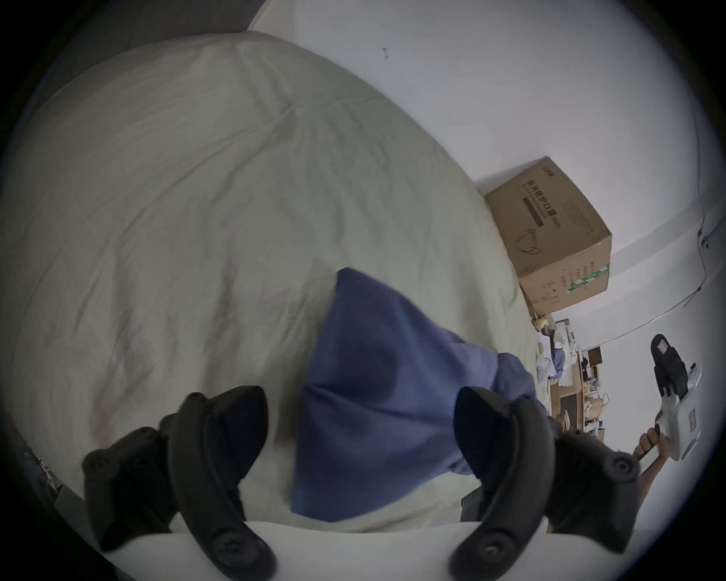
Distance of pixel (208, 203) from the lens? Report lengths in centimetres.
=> 11.6cm
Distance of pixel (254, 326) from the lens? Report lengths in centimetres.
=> 11.4cm
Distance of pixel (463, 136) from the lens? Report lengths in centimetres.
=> 80.7cm
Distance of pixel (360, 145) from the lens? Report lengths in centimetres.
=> 28.6cm
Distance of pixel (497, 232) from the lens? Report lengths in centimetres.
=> 83.2cm
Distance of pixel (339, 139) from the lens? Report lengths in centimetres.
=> 25.4cm
